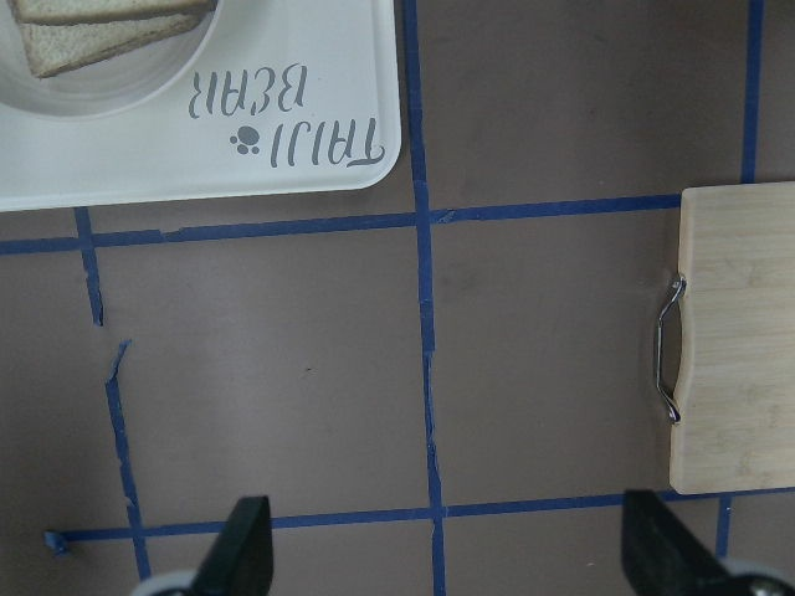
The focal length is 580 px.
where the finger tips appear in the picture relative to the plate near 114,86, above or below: Below.
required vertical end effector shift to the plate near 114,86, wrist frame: Up 7.0 in.
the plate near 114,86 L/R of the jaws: Left.
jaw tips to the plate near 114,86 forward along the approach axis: 10.2 in.
